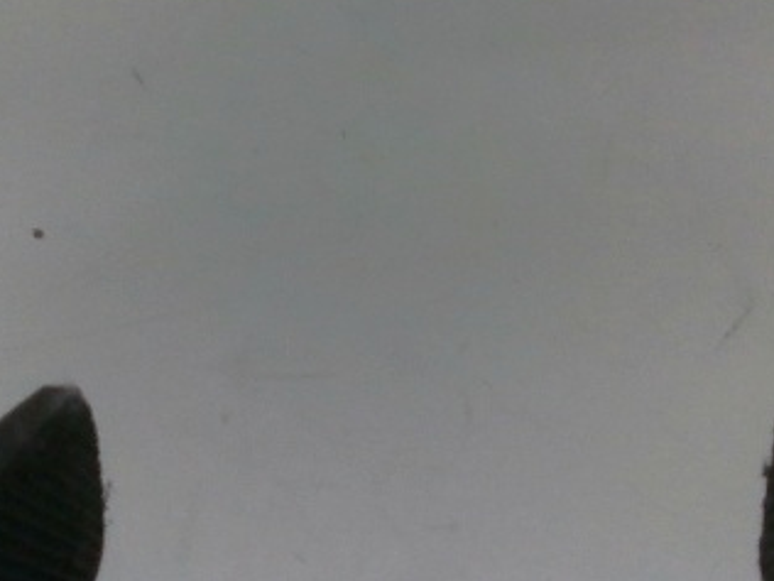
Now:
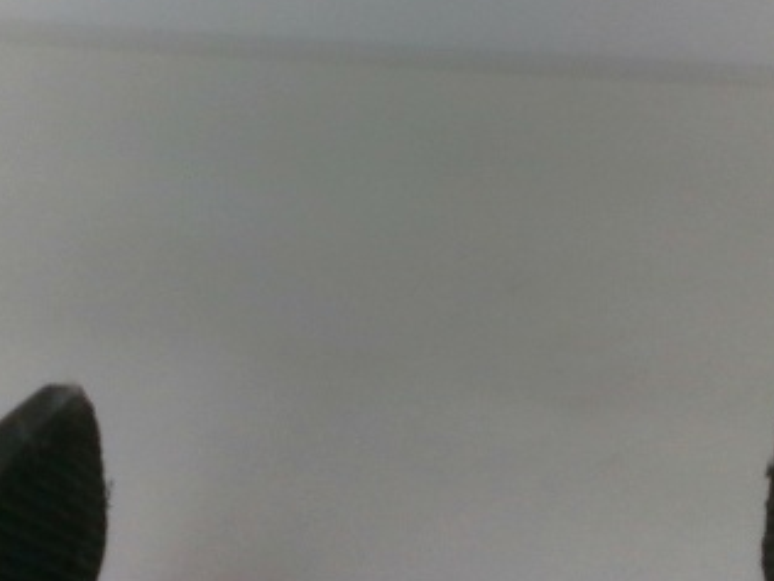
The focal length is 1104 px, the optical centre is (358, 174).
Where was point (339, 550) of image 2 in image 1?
out of view
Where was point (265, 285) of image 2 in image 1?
out of view
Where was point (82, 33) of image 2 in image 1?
out of view
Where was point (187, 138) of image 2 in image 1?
out of view
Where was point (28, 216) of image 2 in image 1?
out of view
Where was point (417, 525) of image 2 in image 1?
out of view
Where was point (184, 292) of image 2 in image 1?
out of view
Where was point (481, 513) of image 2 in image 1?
out of view
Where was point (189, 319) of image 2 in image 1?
out of view
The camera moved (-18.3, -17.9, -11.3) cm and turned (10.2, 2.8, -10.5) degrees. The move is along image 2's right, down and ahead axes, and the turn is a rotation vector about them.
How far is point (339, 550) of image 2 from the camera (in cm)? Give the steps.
In image 1: out of view, so can't triangulate
Estimated depth ≈ 50.6 cm
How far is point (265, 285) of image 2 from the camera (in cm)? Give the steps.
In image 1: out of view, so can't triangulate
Estimated depth ≈ 58.6 cm
